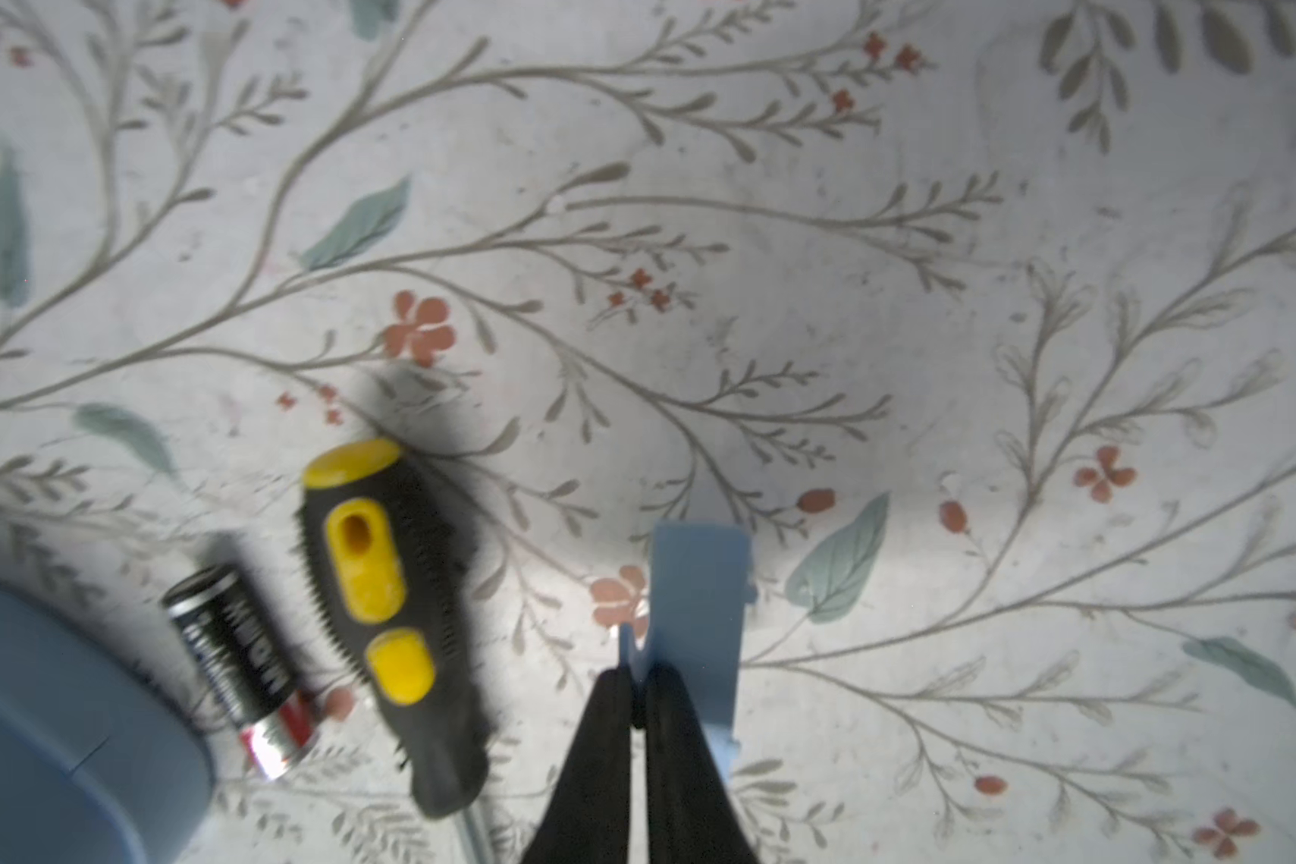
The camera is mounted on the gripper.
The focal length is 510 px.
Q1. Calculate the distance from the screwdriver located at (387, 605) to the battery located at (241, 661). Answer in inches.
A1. 2.0 in

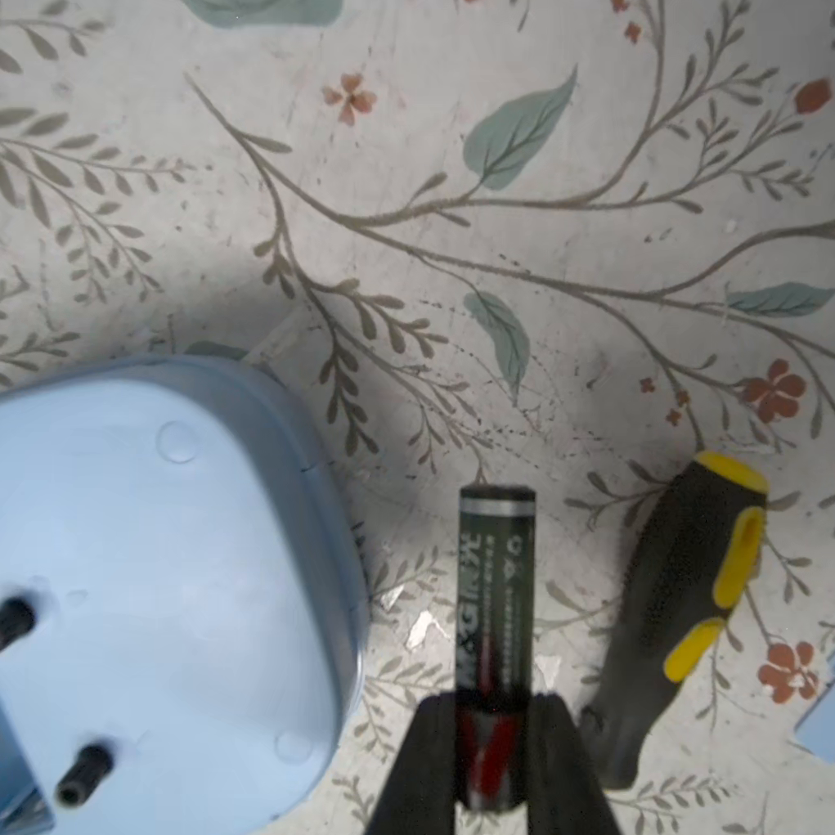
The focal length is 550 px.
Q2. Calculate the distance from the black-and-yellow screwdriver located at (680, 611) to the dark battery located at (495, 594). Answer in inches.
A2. 2.2 in

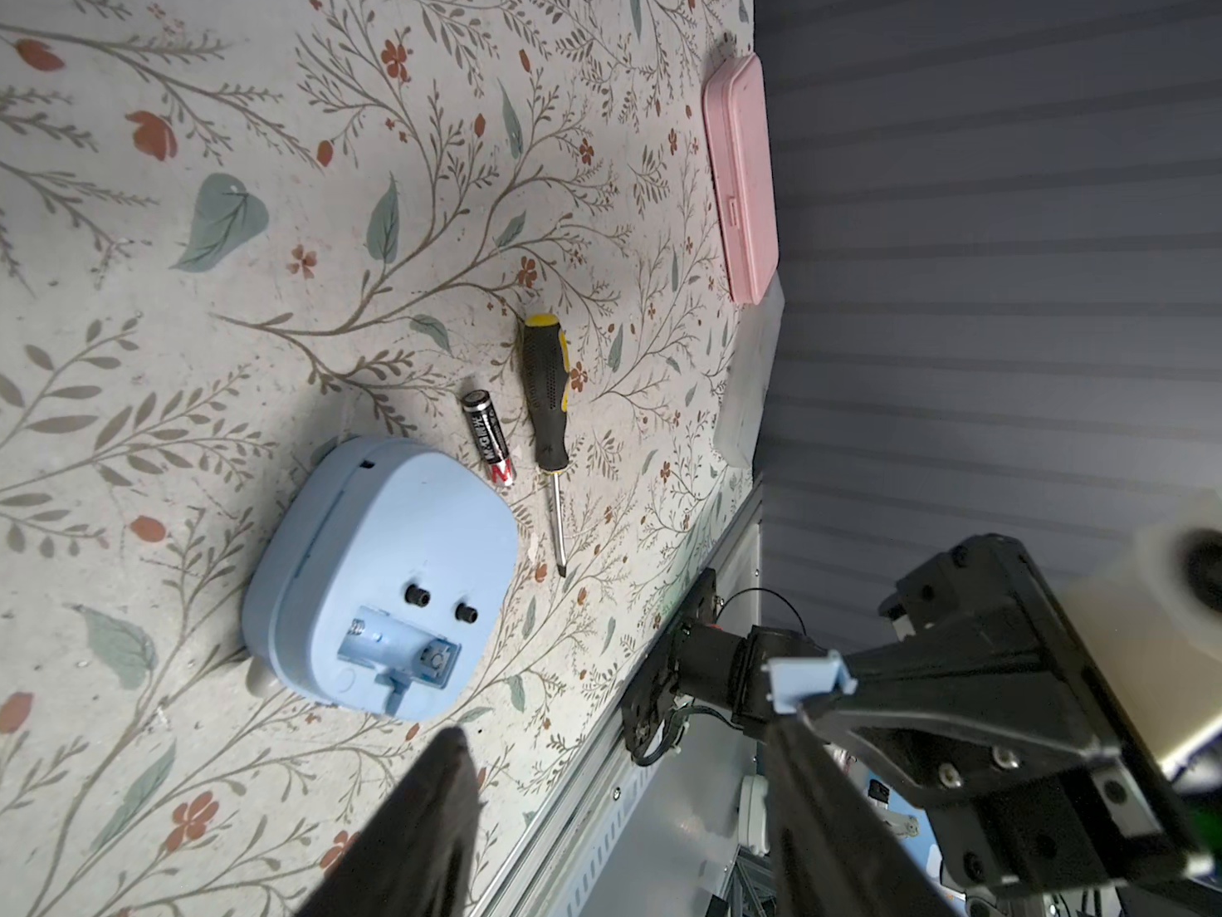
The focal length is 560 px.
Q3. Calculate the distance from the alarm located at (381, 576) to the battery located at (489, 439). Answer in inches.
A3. 3.7 in

